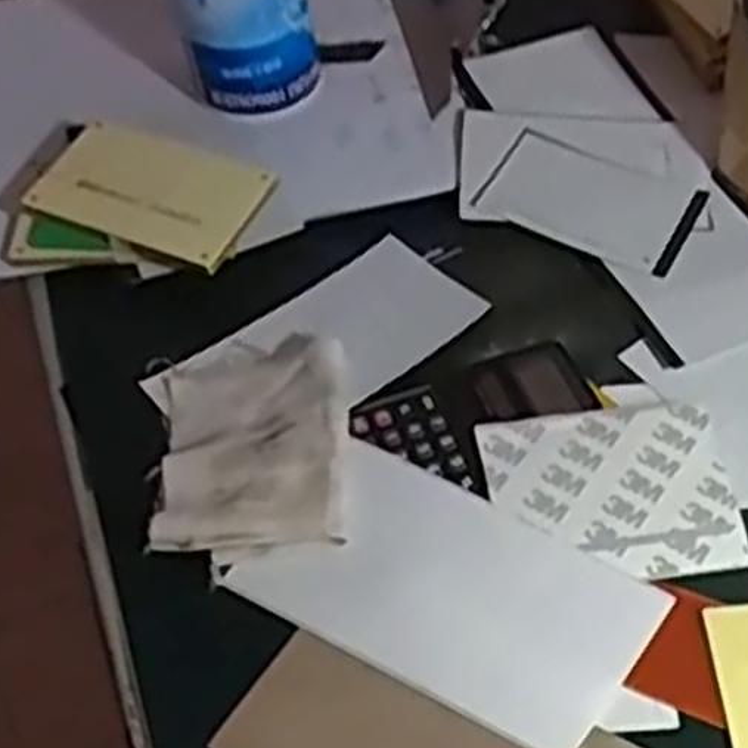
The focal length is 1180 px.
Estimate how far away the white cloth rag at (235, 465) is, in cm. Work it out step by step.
Edges: (240, 346), (240, 558)
Actual size ~ 8.7 cm
Apparent size = 558 - 346 = 212 px
Depth = focal length * actual size / apparent size = 1180 * 8.7 / 212 = 48.4 cm
